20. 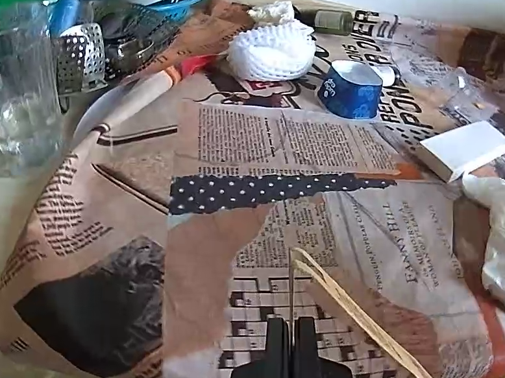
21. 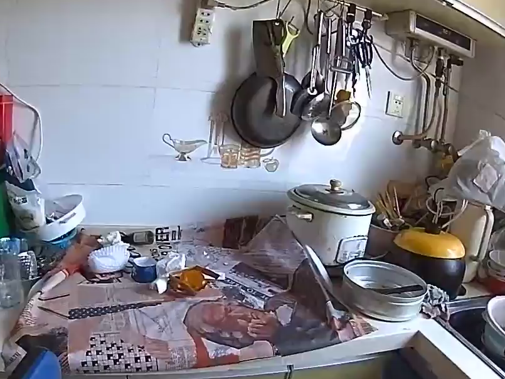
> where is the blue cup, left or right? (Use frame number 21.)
left
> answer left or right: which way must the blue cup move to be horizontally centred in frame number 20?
left
